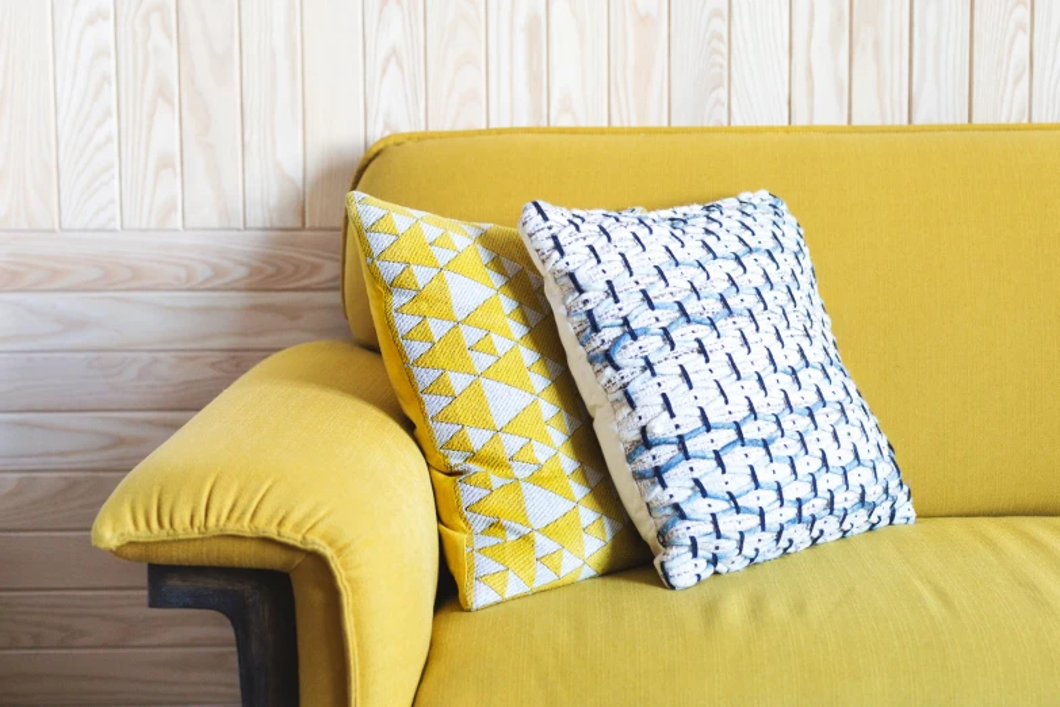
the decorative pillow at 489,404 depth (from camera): 153 centimeters
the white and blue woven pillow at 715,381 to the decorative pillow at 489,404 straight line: 24 centimeters
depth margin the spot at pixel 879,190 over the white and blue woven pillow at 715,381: 30 centimeters
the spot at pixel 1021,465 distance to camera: 178 centimeters
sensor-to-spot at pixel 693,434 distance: 151 centimeters
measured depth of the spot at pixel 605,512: 156 centimeters
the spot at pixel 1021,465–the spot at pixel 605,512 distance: 56 centimeters
